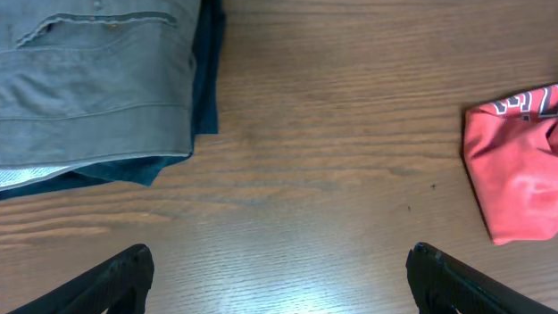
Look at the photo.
Can you see whether the spot at pixel (100, 181) or the spot at pixel (324, 28) is farther from the camera? Looks like the spot at pixel (324, 28).
At what distance from the camera does the spot at pixel (401, 190) appear? Somewhere near 12.7 inches.
What depth does the camera see the spot at pixel (170, 169) at? I'd say 12.0 inches.
